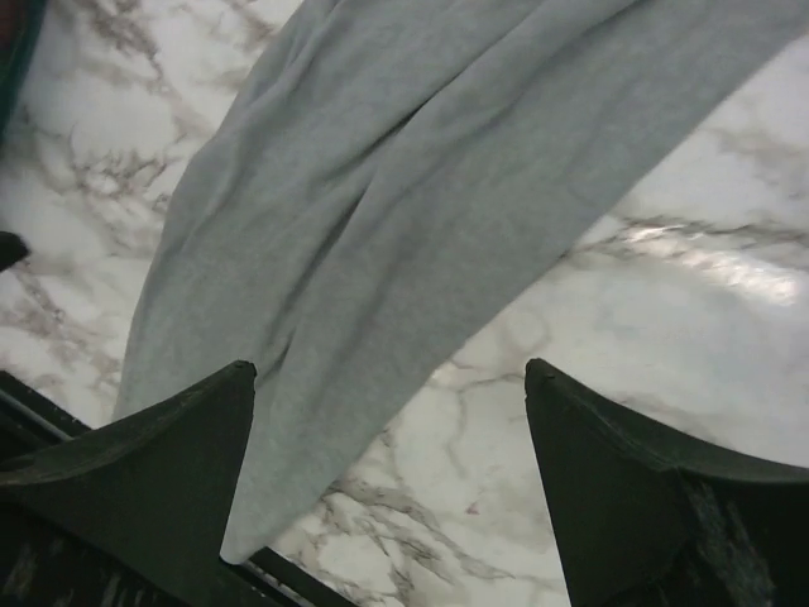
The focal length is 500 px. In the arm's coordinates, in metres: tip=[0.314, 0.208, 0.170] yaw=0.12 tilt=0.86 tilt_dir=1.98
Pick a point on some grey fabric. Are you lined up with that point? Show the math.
Grey fabric: at (411, 154)
Spot straight below the gripper: (476, 324)
Offset right in the picture ≈ -0.038 m
Offset up in the picture ≈ 0.101 m
Picture right, in the arm's axes = (cos(yaw), sin(yaw)) = (cos(0.12), sin(0.12)) = (0.993, 0.120)
Picture up, in the arm's axes = (-sin(yaw), cos(yaw)) = (-0.120, 0.993)
Move = offset right × picture right + offset up × picture up = -0.038 × (0.993, 0.120) + 0.101 × (-0.120, 0.993) = (-0.050, 0.096) m
New position = tip + move = (0.314, 0.208) + (-0.050, 0.096) = (0.264, 0.304) m
Distance to move = √((-0.050)² + 0.096²) = 0.108 m
Lined up (within 0.02 m)? 0.108 ≥ 0.02, so no
